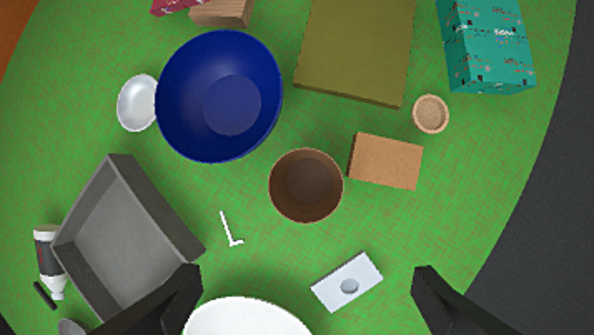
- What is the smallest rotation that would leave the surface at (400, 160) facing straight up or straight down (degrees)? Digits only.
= 0
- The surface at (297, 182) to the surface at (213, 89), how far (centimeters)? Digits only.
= 16.6
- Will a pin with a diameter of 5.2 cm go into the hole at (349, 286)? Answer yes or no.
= no
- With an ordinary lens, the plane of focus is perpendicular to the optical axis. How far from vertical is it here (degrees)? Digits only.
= 85
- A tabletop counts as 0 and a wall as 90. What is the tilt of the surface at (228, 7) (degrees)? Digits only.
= 2
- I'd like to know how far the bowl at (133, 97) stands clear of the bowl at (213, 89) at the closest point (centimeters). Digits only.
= 2.9
